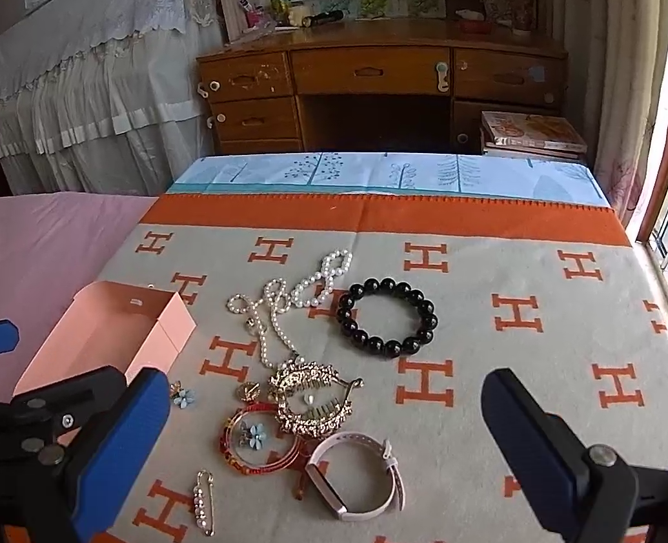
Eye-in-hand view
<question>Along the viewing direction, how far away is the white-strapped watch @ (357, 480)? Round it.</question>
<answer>approximately 0.25 m</answer>
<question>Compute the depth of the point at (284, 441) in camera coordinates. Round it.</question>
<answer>approximately 0.28 m</answer>
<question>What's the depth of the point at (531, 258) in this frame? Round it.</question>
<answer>approximately 0.39 m</answer>
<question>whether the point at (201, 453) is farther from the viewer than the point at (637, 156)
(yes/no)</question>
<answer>no</answer>
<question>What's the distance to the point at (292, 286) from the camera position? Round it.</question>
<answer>approximately 0.40 m</answer>
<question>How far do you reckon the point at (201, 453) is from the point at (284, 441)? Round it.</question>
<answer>approximately 0.07 m</answer>
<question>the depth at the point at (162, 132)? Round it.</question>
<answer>approximately 1.27 m</answer>
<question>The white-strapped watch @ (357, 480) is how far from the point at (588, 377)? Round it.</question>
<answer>approximately 0.21 m</answer>
